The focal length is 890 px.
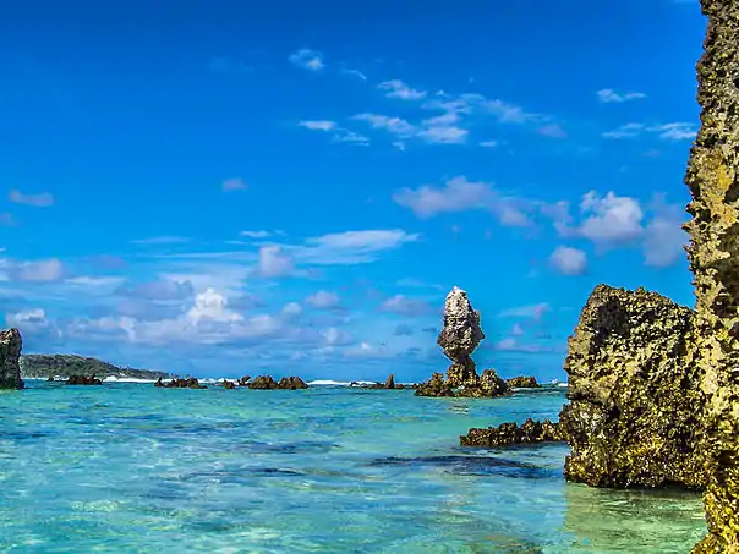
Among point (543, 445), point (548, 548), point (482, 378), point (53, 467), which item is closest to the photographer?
point (548, 548)

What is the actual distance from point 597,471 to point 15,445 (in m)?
11.0

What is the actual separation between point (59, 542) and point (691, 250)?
19.9 ft

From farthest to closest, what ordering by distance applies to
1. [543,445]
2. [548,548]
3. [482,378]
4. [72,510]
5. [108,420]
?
[482,378], [108,420], [543,445], [72,510], [548,548]

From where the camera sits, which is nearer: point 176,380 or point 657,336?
point 657,336

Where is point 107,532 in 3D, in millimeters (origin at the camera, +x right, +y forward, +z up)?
(-2570, 8543, -2507)

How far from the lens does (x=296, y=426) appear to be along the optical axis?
23.1 meters

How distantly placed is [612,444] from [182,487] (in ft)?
18.2

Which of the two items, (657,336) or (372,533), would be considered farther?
(657,336)

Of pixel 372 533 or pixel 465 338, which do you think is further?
pixel 465 338

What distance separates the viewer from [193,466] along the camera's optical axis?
13.8 m

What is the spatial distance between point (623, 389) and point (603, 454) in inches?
36.1

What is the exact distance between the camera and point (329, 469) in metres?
13.5

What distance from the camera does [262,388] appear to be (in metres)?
59.6

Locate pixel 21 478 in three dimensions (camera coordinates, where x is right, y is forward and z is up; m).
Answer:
(-4.86, 12.09, -2.82)

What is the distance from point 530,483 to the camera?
11.9 metres

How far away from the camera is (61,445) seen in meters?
16.8

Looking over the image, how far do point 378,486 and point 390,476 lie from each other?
40.3 inches

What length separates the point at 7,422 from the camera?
2267 centimetres

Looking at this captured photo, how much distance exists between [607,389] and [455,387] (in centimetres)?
3249

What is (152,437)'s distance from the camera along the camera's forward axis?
62.6 feet

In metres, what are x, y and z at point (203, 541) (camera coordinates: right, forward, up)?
(-1.55, 8.21, -2.47)

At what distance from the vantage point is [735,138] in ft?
17.9
